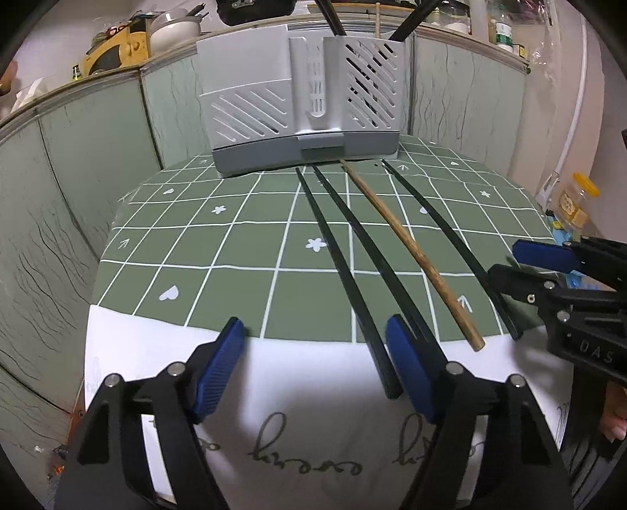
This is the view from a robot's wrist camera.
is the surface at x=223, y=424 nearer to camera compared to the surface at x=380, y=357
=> yes
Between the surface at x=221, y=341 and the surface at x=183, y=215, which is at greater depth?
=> surface at x=183, y=215
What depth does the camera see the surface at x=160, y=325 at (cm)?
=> 12
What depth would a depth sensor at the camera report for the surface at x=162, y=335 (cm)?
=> 12
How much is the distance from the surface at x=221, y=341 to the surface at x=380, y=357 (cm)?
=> 8
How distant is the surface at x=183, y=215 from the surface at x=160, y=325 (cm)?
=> 13
